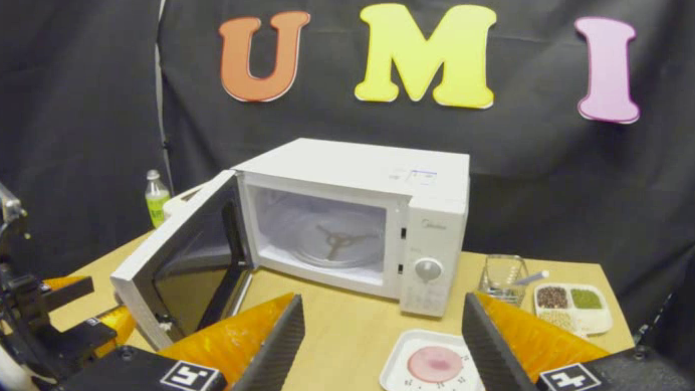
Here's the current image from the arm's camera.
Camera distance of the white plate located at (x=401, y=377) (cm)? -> 40.3 centimetres
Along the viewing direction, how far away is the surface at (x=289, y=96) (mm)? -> 912 millimetres
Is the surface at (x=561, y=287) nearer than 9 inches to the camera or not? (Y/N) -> N
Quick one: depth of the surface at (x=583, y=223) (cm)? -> 70.4 centimetres
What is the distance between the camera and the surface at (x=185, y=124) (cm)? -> 107.8 centimetres
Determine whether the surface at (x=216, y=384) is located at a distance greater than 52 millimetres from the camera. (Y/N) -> Y
